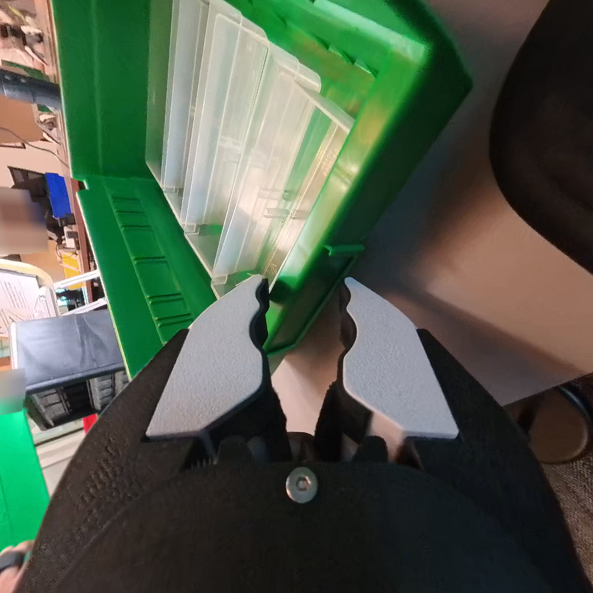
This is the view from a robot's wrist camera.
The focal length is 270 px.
Point <255, 266> or point <495, 232>, which one's closer? Format: JSON Answer: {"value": "point <495, 232>"}
What depth does the camera see point <382, 251> at in m? Format: JSON Answer: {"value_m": 0.14}
In this picture, how far from the camera is point <30, 271> in m? Format: JSON Answer: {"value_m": 0.64}
Determine whether point <488, 69> or point <177, 104> is closer to the camera. Format: JSON Answer: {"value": "point <488, 69>"}
